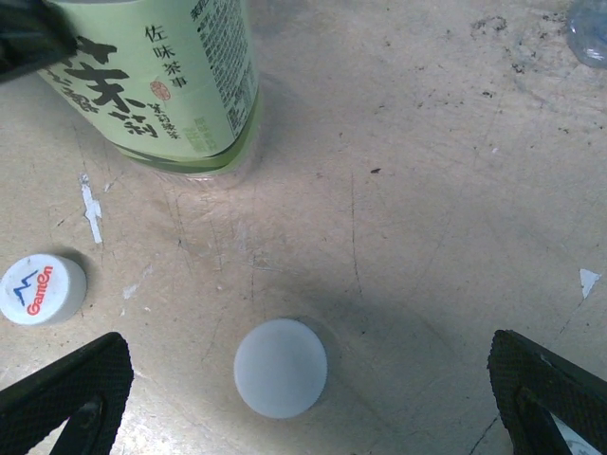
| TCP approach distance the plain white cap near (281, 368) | 41 mm |
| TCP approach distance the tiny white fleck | 75 mm |
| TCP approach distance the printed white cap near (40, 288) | 59 mm |
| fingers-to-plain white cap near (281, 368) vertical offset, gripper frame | 53 mm down |
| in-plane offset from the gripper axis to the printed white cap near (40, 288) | 118 mm left / 26 mm down |
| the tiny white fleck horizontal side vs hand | right |
